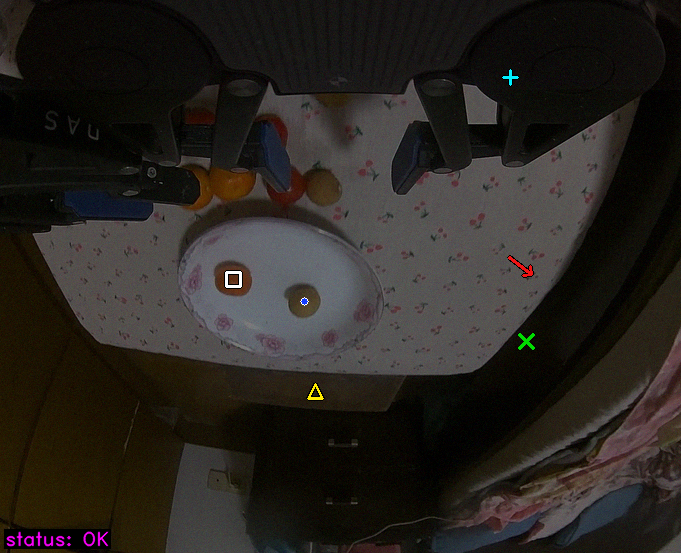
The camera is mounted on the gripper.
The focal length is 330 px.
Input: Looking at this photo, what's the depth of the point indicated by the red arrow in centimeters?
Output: 30 cm.
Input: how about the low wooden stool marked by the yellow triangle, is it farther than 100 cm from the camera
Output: No.
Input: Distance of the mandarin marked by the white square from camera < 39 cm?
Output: Yes.
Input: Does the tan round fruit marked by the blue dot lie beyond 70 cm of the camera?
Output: No.
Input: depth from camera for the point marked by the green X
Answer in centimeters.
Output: 44 cm.
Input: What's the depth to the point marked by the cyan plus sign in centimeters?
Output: 5 cm.
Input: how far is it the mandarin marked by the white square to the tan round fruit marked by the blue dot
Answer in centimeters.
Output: 7 cm.
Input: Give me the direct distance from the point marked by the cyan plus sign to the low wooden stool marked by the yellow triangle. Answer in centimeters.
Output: 52 cm.
